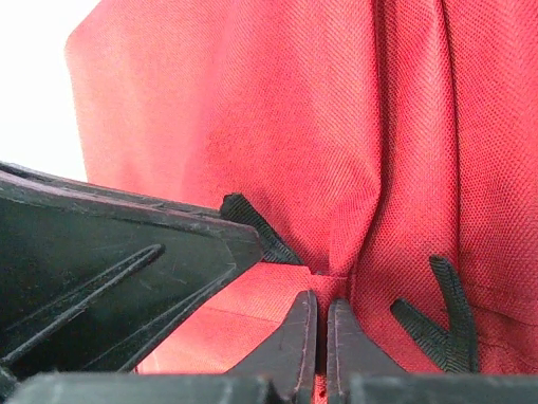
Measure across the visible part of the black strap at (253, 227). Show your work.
Physical span ≈ 3.4 cm
Endpoints: (224, 197), (289, 264)
Apparent span = √((289 − 224)² + (264 − 197)²) = 93 px
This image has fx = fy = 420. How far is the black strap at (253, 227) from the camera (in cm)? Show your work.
Depth = focal length × physical span / apparent span = 420 × 3.4 / 93 = 15.4 cm
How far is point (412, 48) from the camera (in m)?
0.126
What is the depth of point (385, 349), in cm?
14.6
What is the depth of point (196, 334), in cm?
20.3
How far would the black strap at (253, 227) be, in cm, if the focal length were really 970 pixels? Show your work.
Depth = focal length × physical span / apparent span = 970 × 3.4 / 93 = 35.5 cm
